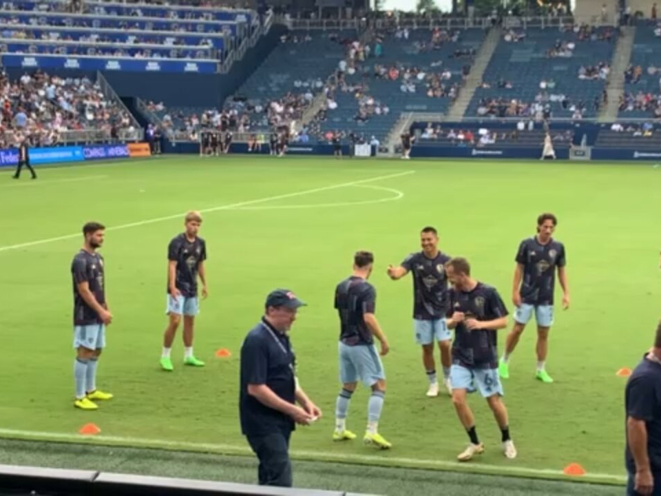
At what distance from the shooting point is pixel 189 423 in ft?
35.8

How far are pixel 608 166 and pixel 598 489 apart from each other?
48.7 meters

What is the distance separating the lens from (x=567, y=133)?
207 feet

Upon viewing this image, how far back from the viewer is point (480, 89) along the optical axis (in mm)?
70184

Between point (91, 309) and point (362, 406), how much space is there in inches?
128

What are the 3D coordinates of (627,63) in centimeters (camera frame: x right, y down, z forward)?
(2061, -1283, 6999)

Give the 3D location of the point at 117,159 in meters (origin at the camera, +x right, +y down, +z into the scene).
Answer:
(-12.68, -5.26, 60.42)

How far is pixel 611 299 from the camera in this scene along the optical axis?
58.2ft

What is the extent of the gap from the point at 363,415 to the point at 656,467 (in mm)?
4968

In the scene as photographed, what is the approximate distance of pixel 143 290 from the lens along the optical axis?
18.7 metres

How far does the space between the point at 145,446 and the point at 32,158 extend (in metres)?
46.3

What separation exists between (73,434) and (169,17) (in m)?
68.7

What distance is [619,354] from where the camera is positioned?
45.6 ft

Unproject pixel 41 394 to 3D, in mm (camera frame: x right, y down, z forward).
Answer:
(-3420, 1733, 12037)

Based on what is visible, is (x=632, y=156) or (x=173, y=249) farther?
(x=632, y=156)

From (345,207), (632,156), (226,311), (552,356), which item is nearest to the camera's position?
(552,356)

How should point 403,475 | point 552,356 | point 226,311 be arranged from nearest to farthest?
point 403,475 < point 552,356 < point 226,311

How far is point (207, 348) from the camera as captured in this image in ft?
47.2

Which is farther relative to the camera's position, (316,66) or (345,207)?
(316,66)

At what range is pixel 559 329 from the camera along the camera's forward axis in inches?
614

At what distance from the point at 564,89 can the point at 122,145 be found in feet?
97.5

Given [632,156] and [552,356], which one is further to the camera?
[632,156]

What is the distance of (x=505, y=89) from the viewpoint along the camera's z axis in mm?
69600
